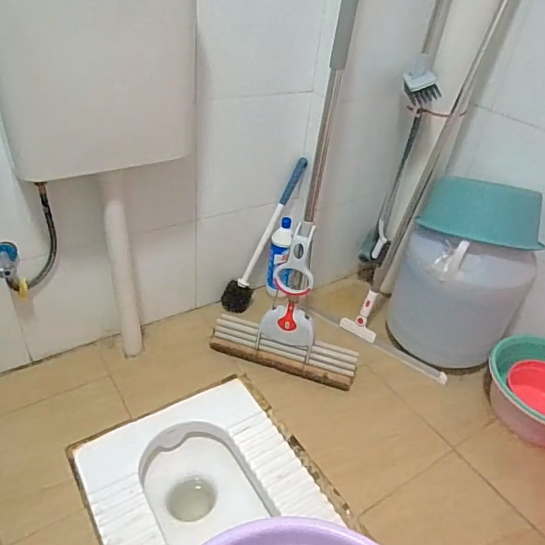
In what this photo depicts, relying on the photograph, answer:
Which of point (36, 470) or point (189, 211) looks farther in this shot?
point (189, 211)

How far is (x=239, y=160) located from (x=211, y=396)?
60.9 cm

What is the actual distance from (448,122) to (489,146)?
0.226 m

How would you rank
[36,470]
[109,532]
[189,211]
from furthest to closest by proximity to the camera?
[189,211]
[36,470]
[109,532]

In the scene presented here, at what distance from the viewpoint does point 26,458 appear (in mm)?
1054

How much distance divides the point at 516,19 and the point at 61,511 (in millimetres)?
1505

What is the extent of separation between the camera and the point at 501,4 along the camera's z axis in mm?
1075

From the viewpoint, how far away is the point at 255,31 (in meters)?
1.091

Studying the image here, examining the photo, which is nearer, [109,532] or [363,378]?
[109,532]

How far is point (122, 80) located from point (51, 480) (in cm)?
86.0

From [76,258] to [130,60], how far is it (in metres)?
0.464

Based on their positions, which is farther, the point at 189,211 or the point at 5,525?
the point at 189,211

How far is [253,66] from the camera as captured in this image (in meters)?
1.132

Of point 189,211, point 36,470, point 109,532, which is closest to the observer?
point 109,532

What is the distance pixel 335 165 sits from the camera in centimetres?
146.4

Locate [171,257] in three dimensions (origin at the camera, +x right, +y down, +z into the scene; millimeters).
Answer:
(-269, -40, 1262)

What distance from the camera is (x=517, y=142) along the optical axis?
125.3cm

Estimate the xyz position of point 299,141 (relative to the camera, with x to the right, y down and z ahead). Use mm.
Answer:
(72, -357, 1291)

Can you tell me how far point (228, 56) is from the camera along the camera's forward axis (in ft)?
3.556

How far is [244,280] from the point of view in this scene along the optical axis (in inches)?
56.65

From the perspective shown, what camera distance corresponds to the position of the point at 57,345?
1.232 meters

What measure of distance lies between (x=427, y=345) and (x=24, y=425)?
1.008 metres

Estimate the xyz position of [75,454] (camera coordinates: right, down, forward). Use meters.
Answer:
(-0.432, 0.400, 1.038)
